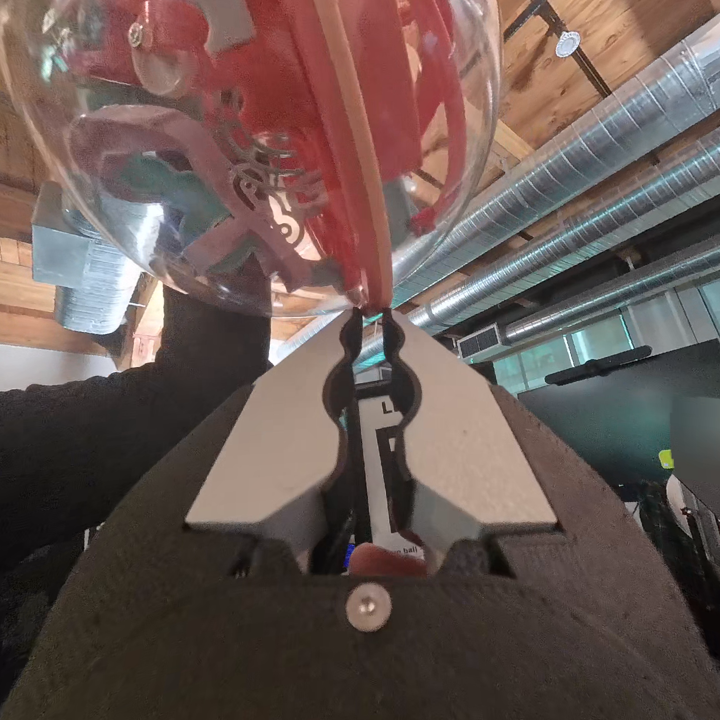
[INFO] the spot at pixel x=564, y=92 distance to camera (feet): 8
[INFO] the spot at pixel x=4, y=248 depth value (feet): 11
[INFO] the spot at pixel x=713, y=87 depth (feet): 6
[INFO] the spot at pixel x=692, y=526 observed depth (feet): 4
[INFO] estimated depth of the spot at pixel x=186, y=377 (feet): 1
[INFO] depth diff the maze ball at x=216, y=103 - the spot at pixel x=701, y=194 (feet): -8
